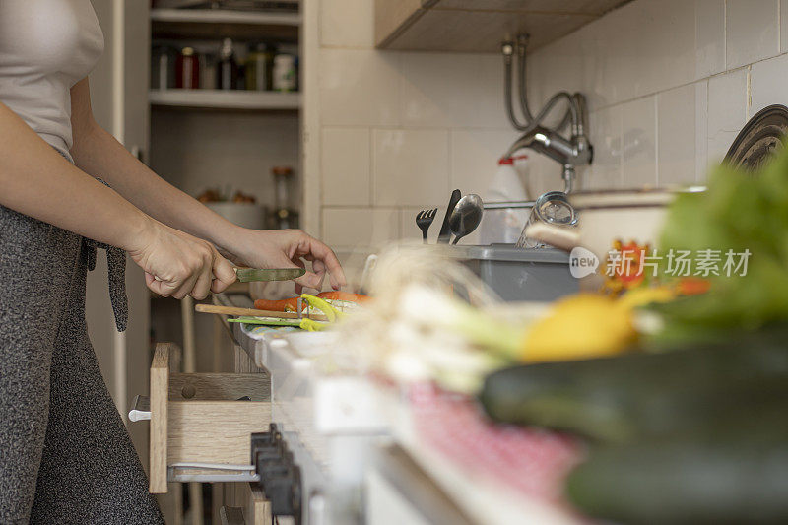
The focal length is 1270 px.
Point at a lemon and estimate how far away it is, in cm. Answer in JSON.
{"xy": [580, 330], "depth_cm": 100.9}
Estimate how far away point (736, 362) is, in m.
0.93
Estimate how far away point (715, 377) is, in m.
0.91
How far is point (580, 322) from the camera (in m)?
1.01
